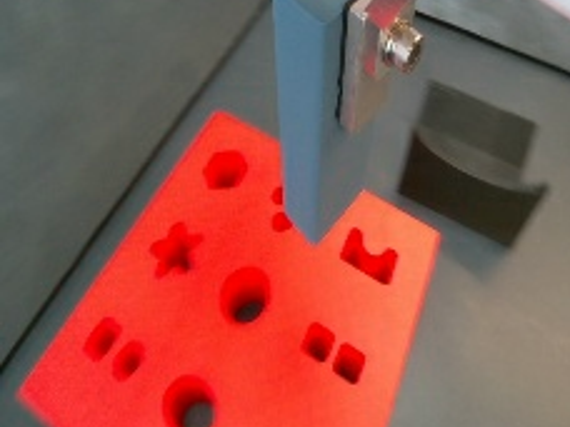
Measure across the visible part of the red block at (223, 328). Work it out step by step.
Actual size ≈ 23.2 cm
Edges: (105, 262), (388, 421)
Size in the image = √((388 − 105)² + (421 − 262)²) = 325 px
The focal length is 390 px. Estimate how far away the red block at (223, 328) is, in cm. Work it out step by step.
Distance = focal length × actual size ÷ size in the image = 390 × 23.2 ÷ 325 = 27.8 cm
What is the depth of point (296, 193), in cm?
18.5
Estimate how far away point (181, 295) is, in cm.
29.8
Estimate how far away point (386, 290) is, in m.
0.303
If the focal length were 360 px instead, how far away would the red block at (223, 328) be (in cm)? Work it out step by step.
Distance = focal length × actual size ÷ size in the image = 360 × 23.2 ÷ 325 = 25.7 cm
